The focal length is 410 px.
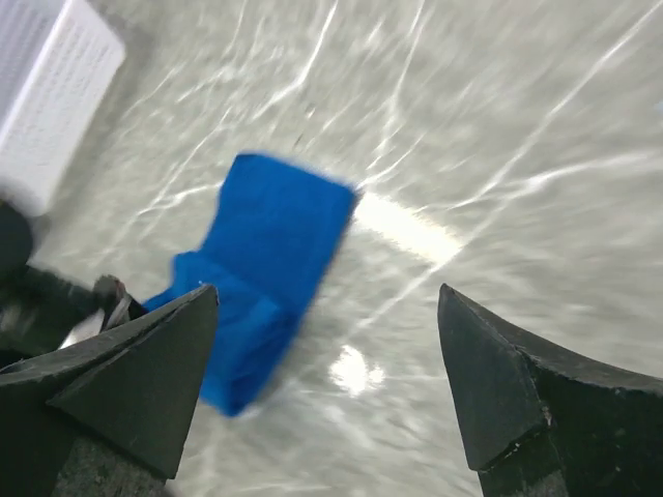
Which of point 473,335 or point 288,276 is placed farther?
point 288,276

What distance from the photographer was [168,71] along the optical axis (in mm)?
532

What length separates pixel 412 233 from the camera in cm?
36.7

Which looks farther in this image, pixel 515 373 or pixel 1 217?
pixel 1 217

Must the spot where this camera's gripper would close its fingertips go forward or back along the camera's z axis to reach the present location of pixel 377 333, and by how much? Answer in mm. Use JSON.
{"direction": "forward", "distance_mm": 213}

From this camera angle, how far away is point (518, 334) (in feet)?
0.321

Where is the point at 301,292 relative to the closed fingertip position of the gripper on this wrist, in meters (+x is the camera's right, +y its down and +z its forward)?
(-0.031, 0.026, 0.243)

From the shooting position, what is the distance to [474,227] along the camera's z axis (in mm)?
347

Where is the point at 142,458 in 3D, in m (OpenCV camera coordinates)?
(-0.047, 0.050, 0.095)

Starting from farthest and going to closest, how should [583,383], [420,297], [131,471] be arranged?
[420,297], [131,471], [583,383]

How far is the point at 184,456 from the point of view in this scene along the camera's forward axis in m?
0.417

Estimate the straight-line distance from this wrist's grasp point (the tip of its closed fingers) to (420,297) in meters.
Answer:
0.220

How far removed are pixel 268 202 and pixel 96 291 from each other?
18.1 centimetres

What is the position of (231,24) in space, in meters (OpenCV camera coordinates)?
(-0.135, -0.277, 0.503)

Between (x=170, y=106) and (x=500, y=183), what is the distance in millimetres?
414

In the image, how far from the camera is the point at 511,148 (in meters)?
0.347

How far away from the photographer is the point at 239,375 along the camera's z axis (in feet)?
1.226

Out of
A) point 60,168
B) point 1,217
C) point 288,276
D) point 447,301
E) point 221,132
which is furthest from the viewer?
point 60,168

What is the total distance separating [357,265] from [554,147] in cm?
19.5

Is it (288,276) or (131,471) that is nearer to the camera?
(131,471)

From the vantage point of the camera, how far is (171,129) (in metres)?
0.510

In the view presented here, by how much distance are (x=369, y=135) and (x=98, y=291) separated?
0.899ft

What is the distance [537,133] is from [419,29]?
0.525ft

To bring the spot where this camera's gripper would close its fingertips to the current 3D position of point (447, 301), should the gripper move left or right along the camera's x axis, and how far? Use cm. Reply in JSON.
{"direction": "right", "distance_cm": 4.2}

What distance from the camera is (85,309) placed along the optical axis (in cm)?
29.9

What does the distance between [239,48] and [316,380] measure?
15.53 inches

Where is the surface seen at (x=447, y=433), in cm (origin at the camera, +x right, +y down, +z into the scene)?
(8.6, 15.1, 32.6)
